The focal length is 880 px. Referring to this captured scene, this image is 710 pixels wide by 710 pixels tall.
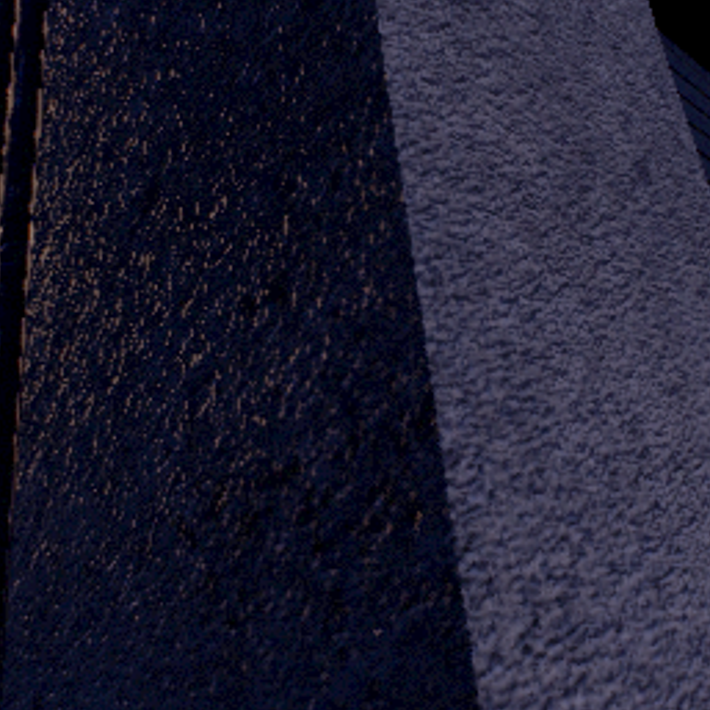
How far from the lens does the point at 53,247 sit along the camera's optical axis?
123 cm

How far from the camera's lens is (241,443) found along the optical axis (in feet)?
2.71

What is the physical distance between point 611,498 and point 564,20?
656 millimetres

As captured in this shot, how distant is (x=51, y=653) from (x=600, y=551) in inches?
24.0

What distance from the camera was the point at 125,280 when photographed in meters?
1.06

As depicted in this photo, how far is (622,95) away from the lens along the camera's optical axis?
115cm

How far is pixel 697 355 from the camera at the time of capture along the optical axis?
39.6 inches

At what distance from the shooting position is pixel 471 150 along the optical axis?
2.68ft

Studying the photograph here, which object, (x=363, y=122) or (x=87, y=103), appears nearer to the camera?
(x=363, y=122)

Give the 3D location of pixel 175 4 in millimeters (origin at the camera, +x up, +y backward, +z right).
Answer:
(445, -1105, -221)

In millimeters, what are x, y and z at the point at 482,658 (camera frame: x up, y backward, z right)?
(-196, -598, 87)

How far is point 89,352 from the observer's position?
1089 mm

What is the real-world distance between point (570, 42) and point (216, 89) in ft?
1.50

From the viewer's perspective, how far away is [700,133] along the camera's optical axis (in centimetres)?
253

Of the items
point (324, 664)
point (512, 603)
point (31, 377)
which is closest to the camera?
point (512, 603)

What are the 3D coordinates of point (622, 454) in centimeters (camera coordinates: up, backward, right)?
(-9, -81, 25)

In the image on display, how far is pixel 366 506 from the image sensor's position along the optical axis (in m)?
0.69

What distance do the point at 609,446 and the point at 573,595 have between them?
0.16 m

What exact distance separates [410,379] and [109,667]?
462 millimetres

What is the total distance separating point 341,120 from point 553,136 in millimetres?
281

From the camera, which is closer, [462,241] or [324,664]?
[324,664]

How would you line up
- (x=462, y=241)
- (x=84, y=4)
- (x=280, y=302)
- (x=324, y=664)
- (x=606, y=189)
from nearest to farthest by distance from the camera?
(x=324, y=664) → (x=462, y=241) → (x=280, y=302) → (x=606, y=189) → (x=84, y=4)

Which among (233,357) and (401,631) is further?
(233,357)
